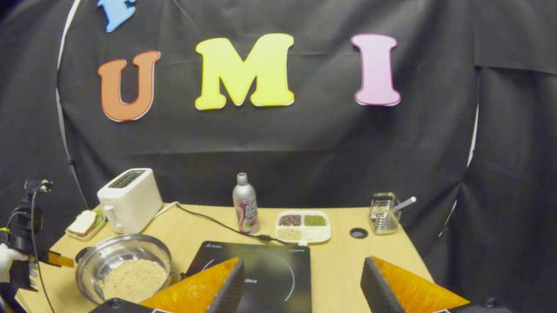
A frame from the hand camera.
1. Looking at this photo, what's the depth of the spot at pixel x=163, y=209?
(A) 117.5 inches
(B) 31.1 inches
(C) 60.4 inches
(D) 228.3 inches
B
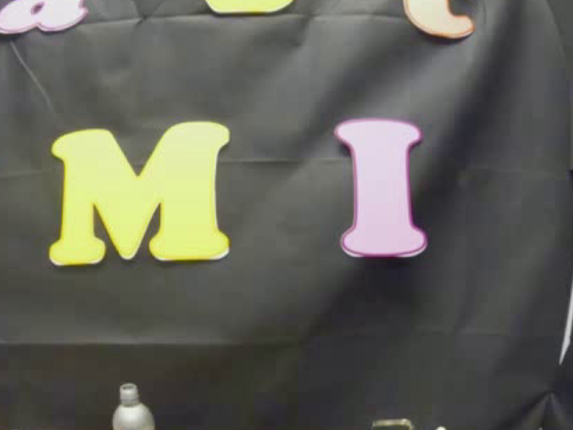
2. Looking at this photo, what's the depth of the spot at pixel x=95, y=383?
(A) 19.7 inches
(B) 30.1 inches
B
